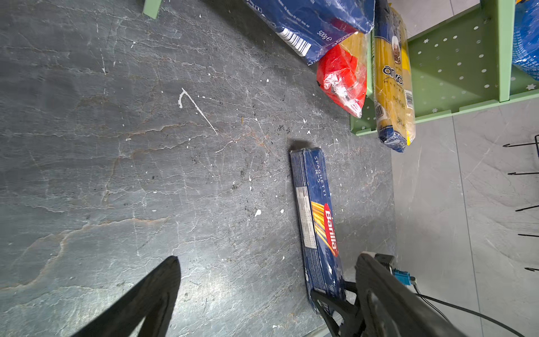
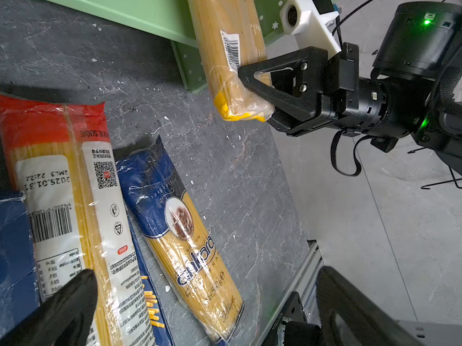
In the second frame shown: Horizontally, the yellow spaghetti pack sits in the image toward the left.
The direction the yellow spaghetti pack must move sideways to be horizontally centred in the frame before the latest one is left.
